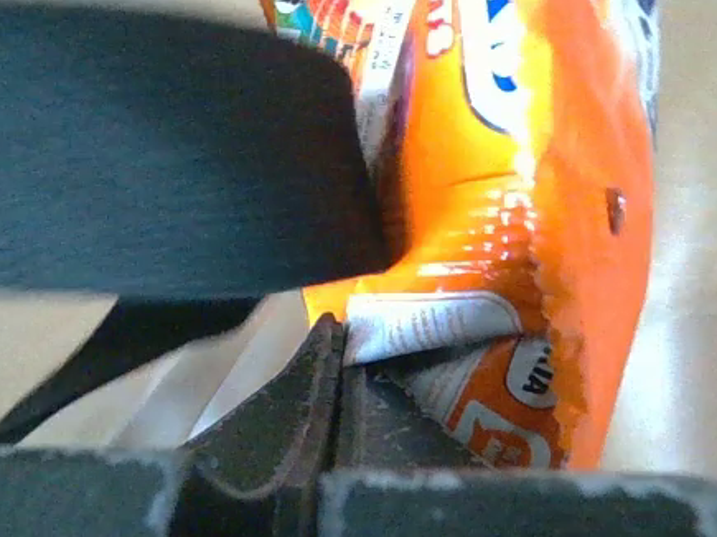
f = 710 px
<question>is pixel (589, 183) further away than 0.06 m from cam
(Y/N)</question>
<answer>Y.</answer>
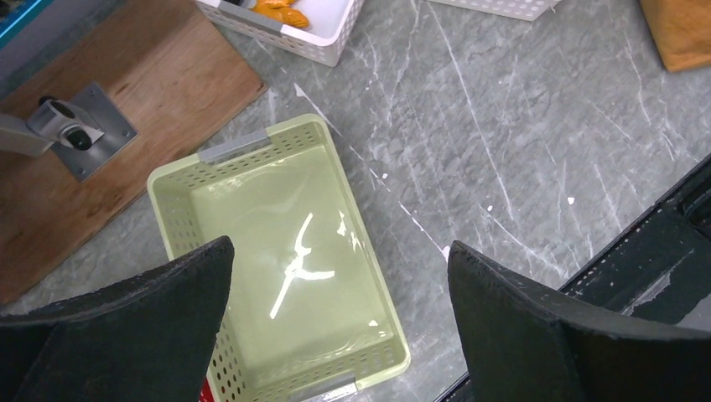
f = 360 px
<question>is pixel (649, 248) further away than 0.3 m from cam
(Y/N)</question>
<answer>Y.</answer>
